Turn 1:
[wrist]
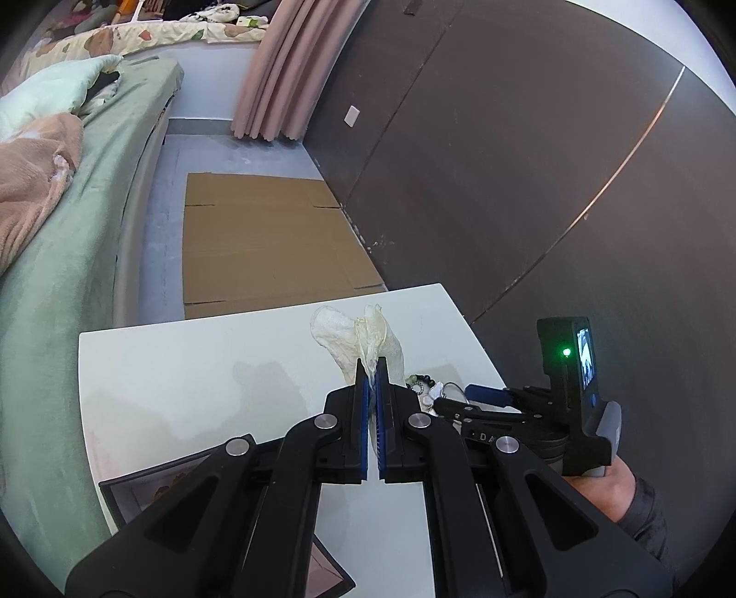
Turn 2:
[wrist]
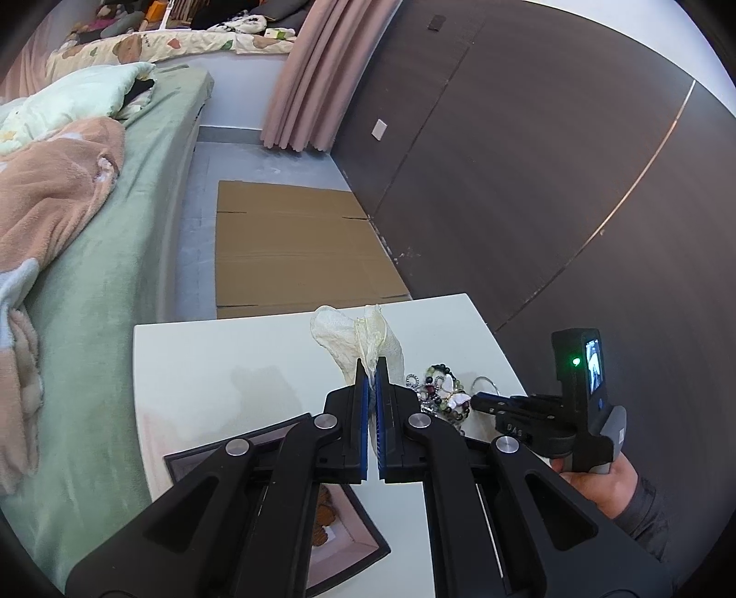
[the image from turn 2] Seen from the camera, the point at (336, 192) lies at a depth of 138 centimetres.
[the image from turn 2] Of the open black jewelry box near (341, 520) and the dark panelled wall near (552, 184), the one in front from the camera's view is the open black jewelry box.
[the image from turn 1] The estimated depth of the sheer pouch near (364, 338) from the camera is 12 centimetres.
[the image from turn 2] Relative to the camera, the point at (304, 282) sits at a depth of 92 centimetres.
